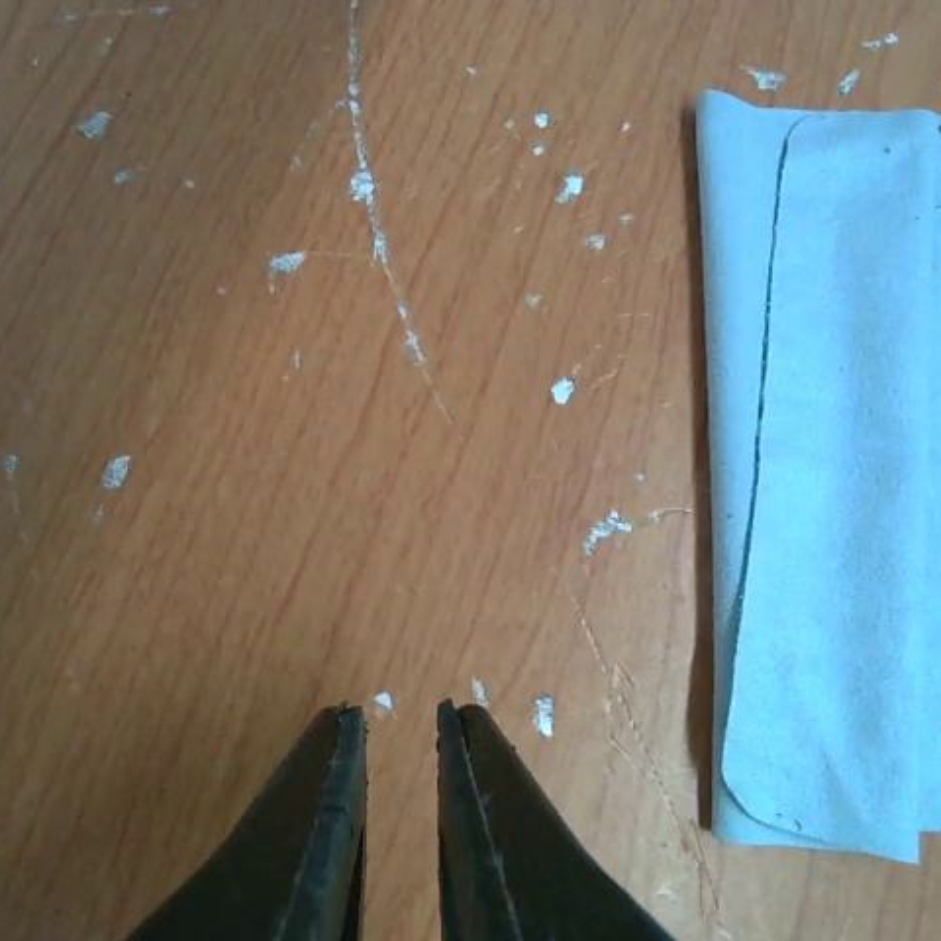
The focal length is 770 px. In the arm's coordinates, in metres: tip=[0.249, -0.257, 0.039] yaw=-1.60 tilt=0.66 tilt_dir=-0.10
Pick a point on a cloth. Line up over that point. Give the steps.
Cloth: pixel (865, 322)
Going straight down, the gripper lands at: (391, 726)
Error right in the picture ~ 0.090 m
Error up in the picture ~ 0.073 m
Picture right, in the arm's axes = (cos(yaw), sin(yaw)) = (cos(-1.60), sin(-1.60)) = (-0.029, -1.000)
Picture up, in the arm's axes = (-sin(yaw), cos(yaw)) = (1.000, -0.029)
Move = error right * picture right + error up * picture up = 0.090 * (-0.029, -1.000) + 0.073 * (1.000, -0.029) = (0.070, -0.092) m
Target = tip + move = (0.249, -0.257) + (0.070, -0.092) = (0.319, -0.349) m
Length of the move = sqrt(0.070**2 + (-0.092)**2) = 0.116 m
Lined up already (within 0.02 m)? 0.116 >= 0.02, so no
